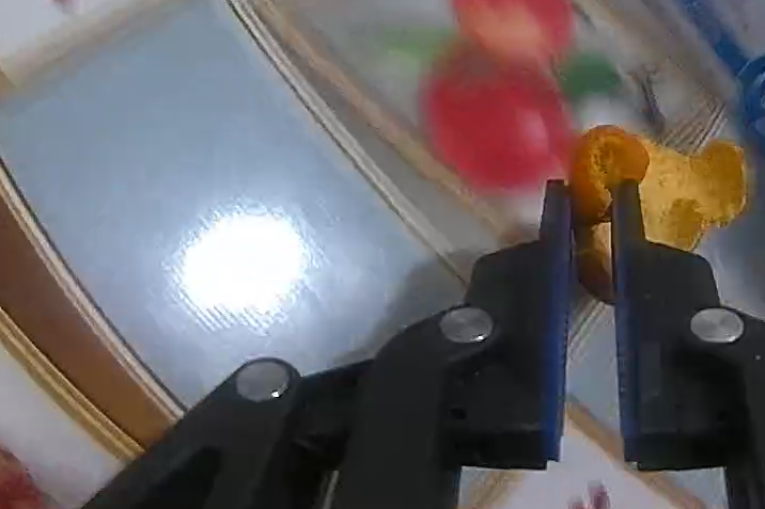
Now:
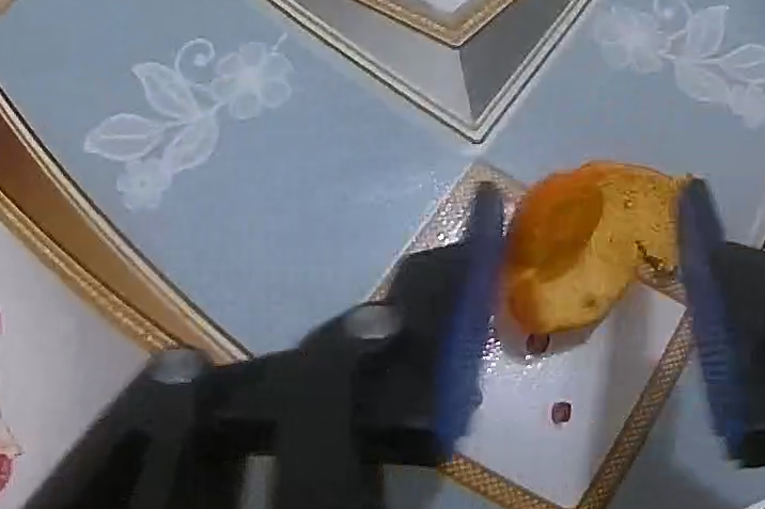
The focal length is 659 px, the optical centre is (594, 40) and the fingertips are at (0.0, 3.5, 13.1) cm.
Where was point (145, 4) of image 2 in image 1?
[217, 142]
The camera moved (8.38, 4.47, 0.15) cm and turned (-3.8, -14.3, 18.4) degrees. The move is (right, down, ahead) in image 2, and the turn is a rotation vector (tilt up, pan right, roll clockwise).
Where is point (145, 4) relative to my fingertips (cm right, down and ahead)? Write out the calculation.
Same point in image 1: (217, 142)
Lens distortion: too large to triangulate
Estimated depth: about 15.3 cm
Right of the camera: about -12.5 cm
Down from the camera: about -1.0 cm
From the fingertips = (right, down, depth) - fingertips = (-12.5, -1.0, 15.3) - (0.0, 3.5, 13.1) = (-12.5, -4.5, 2.2) cm
Between the fingers? no
